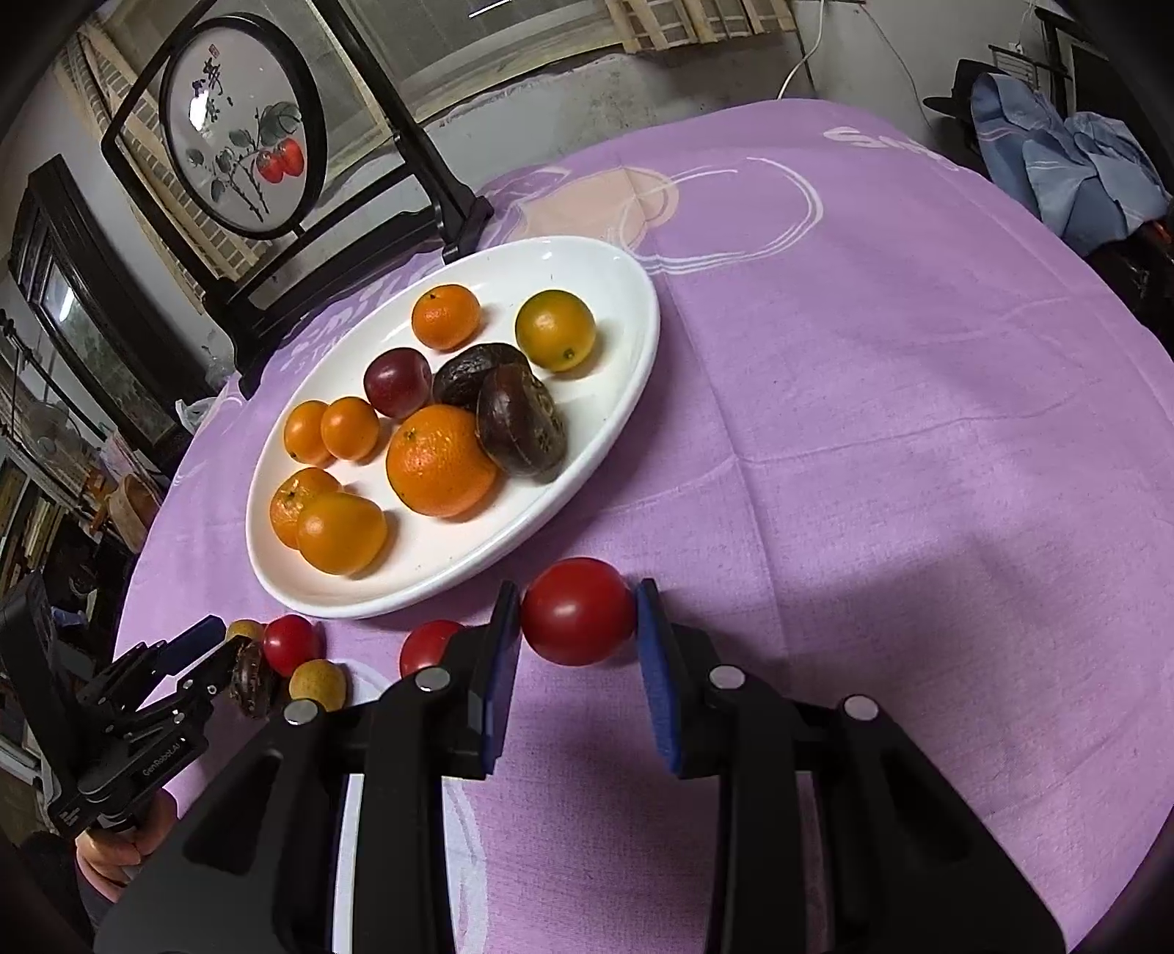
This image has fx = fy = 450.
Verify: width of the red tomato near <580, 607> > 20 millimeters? Yep
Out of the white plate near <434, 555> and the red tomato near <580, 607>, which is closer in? The red tomato
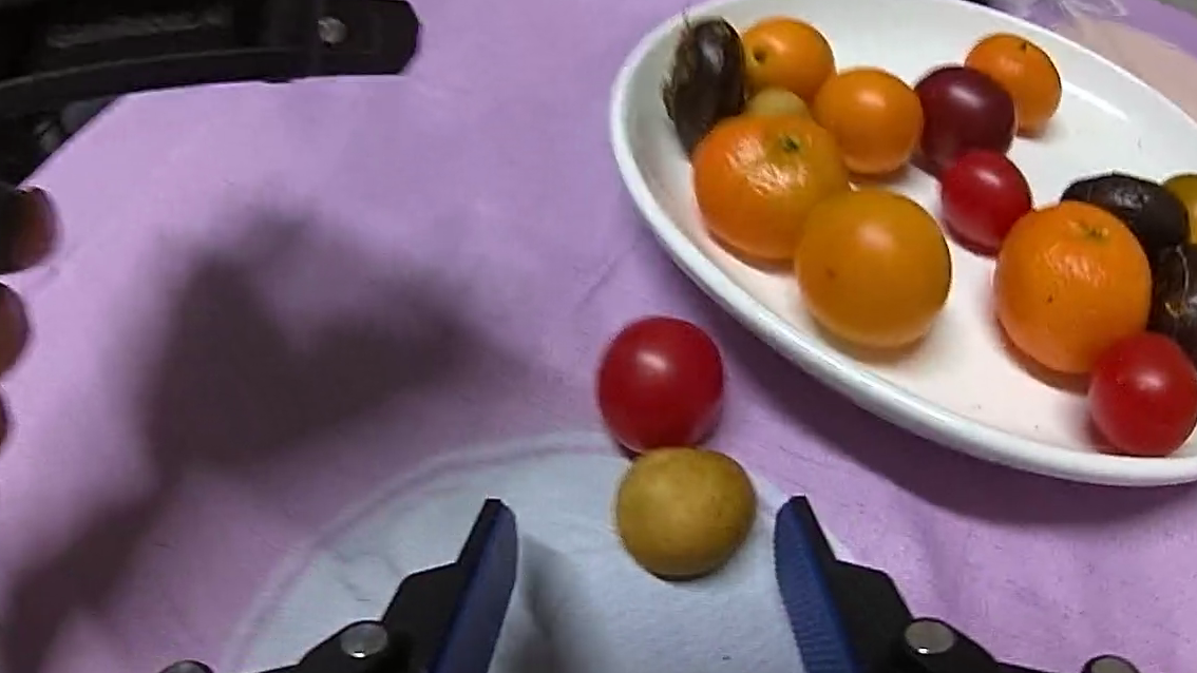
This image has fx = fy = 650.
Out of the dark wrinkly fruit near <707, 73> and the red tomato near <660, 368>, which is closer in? The red tomato
